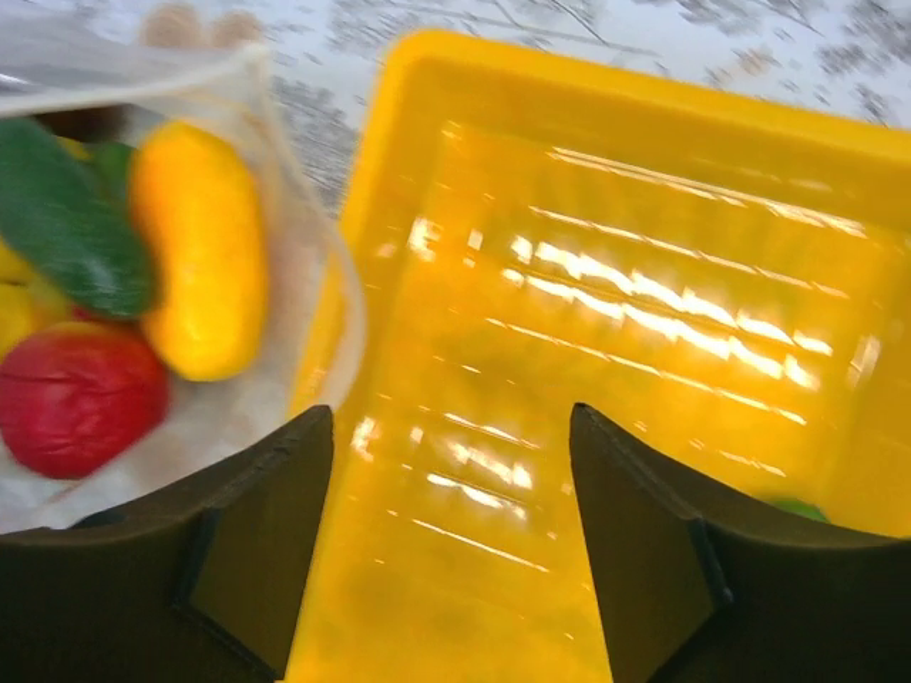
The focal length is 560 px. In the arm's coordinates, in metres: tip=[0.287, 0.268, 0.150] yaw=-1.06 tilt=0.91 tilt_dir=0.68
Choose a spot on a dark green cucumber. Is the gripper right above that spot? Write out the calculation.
Dark green cucumber: at (61, 224)
Going straight down, the gripper lands at: (510, 392)
Offset right in the picture ≈ -0.151 m
Offset up in the picture ≈ 0.065 m
Picture right, in the arm's axes = (cos(yaw), sin(yaw)) = (cos(-1.06), sin(-1.06)) = (0.489, -0.872)
Picture up, in the arm's axes = (-sin(yaw), cos(yaw)) = (0.872, 0.489)
Move = offset right × picture right + offset up × picture up = -0.151 × (0.489, -0.872) + 0.065 × (0.872, 0.489) = (-0.017, 0.163) m
Target = tip + move = (0.287, 0.268) + (-0.017, 0.163) = (0.270, 0.431) m
Distance to move = √((-0.017)² + 0.163²) = 0.164 m
Lined up (within 0.02 m)? 0.164 ≥ 0.02, so no
